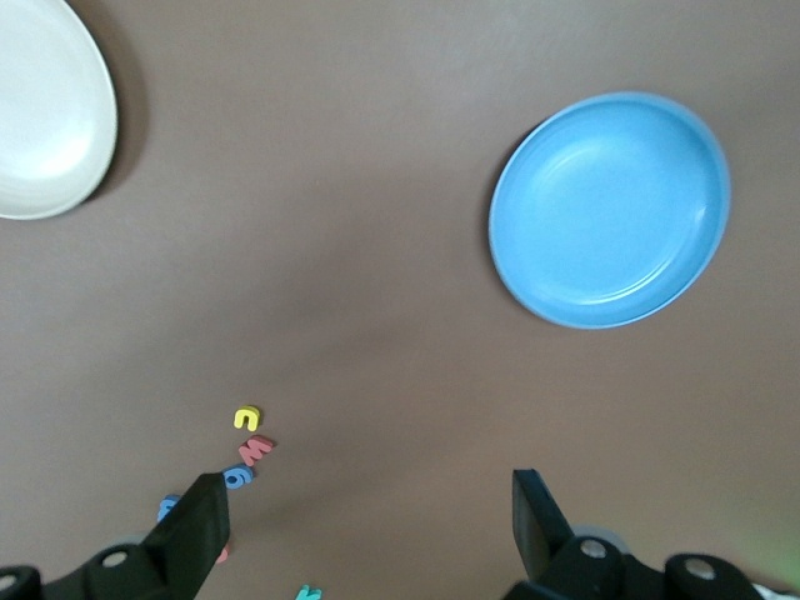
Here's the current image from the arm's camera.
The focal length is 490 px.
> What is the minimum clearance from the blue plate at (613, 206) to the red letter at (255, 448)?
294 millimetres
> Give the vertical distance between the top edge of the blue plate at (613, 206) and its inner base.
20 millimetres
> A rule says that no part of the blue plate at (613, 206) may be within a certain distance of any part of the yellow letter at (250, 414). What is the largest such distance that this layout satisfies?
280 millimetres
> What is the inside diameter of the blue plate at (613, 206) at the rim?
191 millimetres
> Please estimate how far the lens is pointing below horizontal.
71°
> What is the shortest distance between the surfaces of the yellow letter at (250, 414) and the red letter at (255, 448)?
11 millimetres
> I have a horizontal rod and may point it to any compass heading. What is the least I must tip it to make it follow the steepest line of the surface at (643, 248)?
3°
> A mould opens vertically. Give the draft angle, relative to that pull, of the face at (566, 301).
66°
